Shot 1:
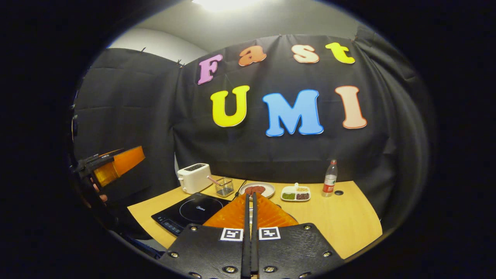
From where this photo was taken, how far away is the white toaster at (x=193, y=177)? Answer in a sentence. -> The distance between the lens and the white toaster at (x=193, y=177) is 66.0 cm.
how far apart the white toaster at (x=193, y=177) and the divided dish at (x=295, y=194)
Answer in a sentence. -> The Euclidean distance from the white toaster at (x=193, y=177) to the divided dish at (x=295, y=194) measures 58.9 cm.
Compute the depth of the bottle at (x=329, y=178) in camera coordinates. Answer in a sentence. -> The bottle at (x=329, y=178) has a depth from the camera of 49.8 cm.
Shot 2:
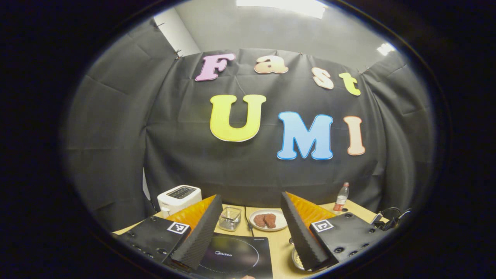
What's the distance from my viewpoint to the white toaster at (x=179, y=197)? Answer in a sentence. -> From where the picture was taken, the white toaster at (x=179, y=197) is about 41.1 cm away.
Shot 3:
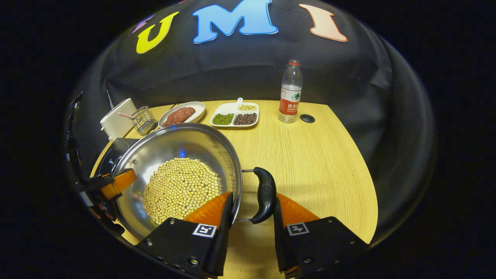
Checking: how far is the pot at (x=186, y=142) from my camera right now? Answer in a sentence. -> Seen from the camera, the pot at (x=186, y=142) lies at a depth of 23.1 cm.
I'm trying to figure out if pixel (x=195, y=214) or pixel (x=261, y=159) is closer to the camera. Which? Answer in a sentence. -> Pixel (x=195, y=214) and pixel (x=261, y=159) differ in depth, and the closer of them is pixel (x=195, y=214).
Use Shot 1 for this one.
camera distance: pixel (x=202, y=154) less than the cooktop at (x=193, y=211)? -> No.
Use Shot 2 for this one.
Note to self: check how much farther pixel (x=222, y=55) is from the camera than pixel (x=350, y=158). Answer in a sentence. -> Pixel (x=222, y=55) is more remote from the camera than pixel (x=350, y=158) by 23.4 cm.
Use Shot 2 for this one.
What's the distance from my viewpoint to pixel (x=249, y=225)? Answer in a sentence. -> From the lens, pixel (x=249, y=225) is about 44.5 cm away.
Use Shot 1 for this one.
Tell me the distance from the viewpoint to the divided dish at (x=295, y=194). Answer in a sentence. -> The divided dish at (x=295, y=194) is at a depth of 59.1 cm.
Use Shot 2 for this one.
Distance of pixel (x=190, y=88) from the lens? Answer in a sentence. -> Looking through the camera, pixel (x=190, y=88) is about 82.0 cm away.
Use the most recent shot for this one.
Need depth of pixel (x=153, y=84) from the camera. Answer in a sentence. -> The depth of pixel (x=153, y=84) is 47.8 cm.
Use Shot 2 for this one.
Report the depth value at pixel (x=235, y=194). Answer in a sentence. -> The depth of pixel (x=235, y=194) is 70.2 cm.
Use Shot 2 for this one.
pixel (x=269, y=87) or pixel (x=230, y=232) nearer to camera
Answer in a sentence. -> Of pixel (x=269, y=87) and pixel (x=230, y=232), the one in front from the camera's view is pixel (x=230, y=232).
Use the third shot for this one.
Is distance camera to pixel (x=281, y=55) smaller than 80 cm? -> Yes.
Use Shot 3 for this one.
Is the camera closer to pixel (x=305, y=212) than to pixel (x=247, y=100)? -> Yes.
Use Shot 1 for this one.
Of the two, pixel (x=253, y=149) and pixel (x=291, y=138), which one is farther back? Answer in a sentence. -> Between pixel (x=253, y=149) and pixel (x=291, y=138), the one lying at greater depth is pixel (x=253, y=149).
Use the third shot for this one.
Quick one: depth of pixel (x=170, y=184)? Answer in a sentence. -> Pixel (x=170, y=184) sits 19.2 cm from the camera.
